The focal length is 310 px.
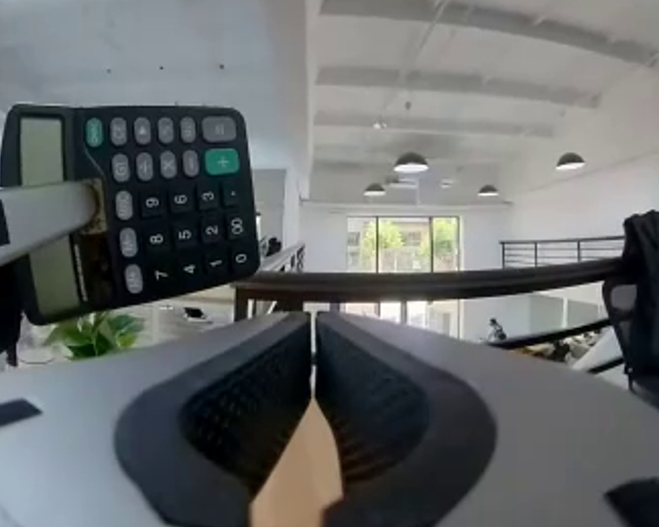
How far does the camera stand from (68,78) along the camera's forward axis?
3789 millimetres

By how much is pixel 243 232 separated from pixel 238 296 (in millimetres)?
702

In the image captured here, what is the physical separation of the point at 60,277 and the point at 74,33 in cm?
518.6

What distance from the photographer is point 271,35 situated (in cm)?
124.6

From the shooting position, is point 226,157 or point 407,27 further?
point 407,27

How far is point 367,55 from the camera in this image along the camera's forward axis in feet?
11.958

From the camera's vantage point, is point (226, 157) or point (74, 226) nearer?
point (74, 226)

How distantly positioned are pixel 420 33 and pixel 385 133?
9.638 feet

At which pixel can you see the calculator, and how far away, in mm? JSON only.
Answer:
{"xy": [137, 206], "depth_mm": 151}

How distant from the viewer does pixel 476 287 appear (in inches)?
35.47

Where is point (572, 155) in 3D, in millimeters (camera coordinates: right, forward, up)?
(4116, 4239, 1511)

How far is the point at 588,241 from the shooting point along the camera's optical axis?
5.149 m

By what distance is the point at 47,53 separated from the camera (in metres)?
2.966

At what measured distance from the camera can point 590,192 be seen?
505.6cm

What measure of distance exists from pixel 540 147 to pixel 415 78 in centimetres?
394.9

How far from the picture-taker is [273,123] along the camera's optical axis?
526.3 cm

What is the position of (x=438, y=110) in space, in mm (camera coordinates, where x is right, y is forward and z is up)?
(2106, 5115, 2739)

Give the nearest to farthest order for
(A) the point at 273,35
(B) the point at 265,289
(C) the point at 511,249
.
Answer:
(B) the point at 265,289
(A) the point at 273,35
(C) the point at 511,249
